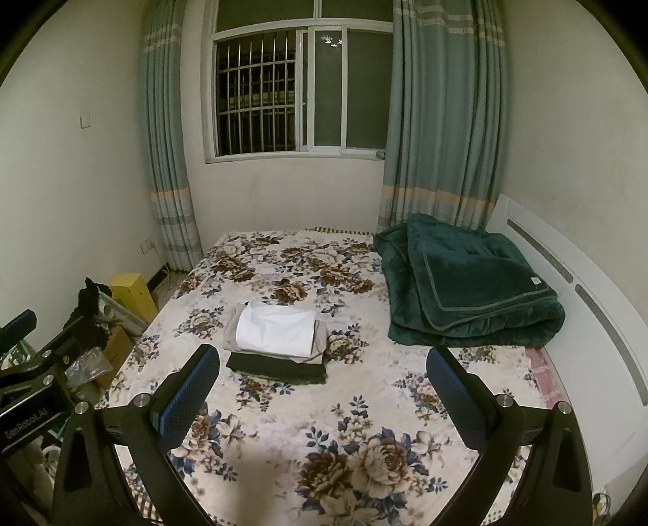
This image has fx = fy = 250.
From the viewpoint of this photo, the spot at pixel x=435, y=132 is 128cm away.
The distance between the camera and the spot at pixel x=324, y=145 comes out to 164cm.
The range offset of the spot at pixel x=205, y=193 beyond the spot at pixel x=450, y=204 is 25cm.
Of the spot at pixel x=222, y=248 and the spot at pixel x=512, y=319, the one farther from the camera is the spot at pixel x=222, y=248.
